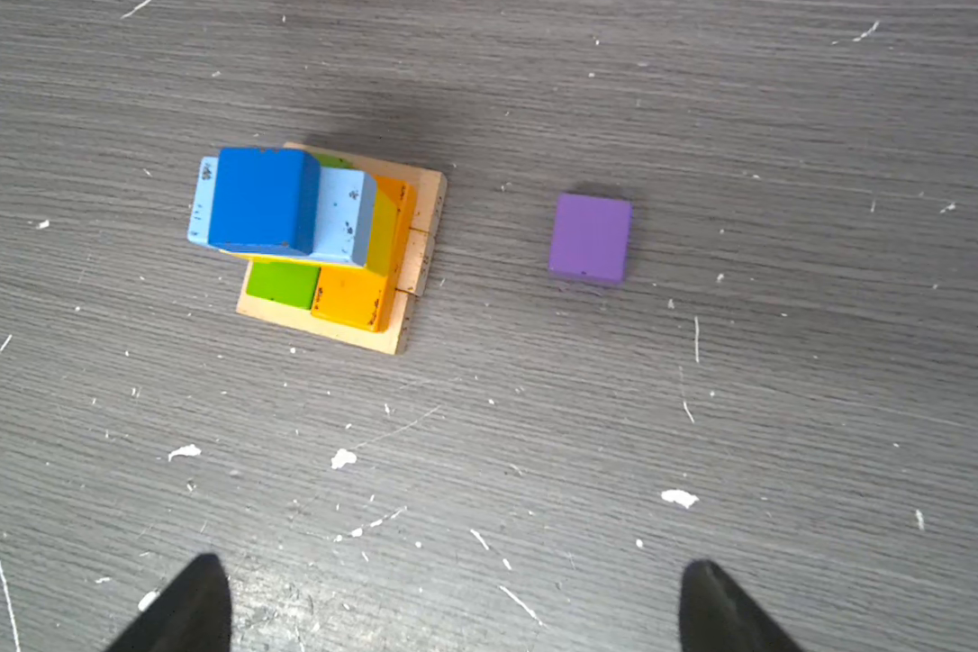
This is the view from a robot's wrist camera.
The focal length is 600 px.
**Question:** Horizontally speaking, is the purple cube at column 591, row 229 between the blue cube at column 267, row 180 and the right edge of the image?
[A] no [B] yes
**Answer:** B

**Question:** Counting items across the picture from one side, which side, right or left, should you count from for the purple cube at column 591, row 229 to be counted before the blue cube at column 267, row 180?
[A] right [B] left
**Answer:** A

